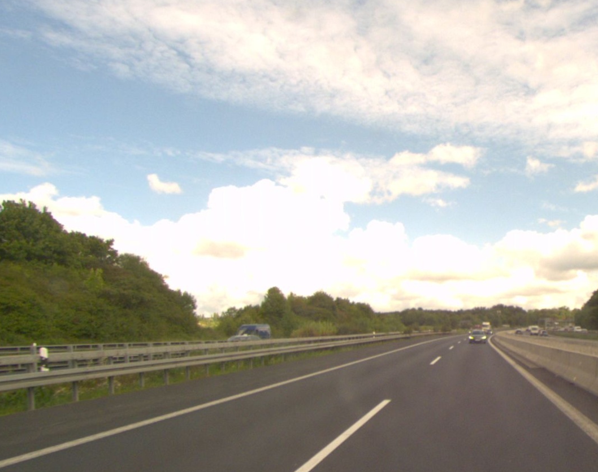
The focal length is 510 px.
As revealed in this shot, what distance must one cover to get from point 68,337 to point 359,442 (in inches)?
1697

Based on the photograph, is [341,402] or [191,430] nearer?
[191,430]

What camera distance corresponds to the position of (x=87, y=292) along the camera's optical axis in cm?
5074

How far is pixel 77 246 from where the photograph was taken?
5831 centimetres

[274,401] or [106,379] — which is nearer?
[274,401]

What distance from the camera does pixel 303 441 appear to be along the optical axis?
788 centimetres

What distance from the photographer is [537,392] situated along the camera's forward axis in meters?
11.5

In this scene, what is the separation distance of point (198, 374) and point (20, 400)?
8.69m

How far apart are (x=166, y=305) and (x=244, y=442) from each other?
56.1 meters

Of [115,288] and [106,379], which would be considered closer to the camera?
[106,379]

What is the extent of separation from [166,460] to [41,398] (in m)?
9.04

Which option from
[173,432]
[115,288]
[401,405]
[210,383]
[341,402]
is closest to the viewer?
[173,432]

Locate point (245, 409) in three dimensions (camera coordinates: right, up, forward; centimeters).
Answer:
(-109, -377, 1173)

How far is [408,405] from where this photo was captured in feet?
35.3

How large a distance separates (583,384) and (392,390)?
5.15m

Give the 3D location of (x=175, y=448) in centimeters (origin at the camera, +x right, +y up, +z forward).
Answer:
(-174, -316, 821)

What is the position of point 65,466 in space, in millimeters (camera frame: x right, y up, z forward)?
(-2871, -3031, 7569)

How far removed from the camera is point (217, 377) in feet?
71.0

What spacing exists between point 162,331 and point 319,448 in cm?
5242

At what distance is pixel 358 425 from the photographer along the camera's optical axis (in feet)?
28.6

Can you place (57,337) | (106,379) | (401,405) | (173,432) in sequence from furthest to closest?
(57,337), (106,379), (401,405), (173,432)

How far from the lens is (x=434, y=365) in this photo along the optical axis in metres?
21.8

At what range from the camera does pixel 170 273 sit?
69023 mm
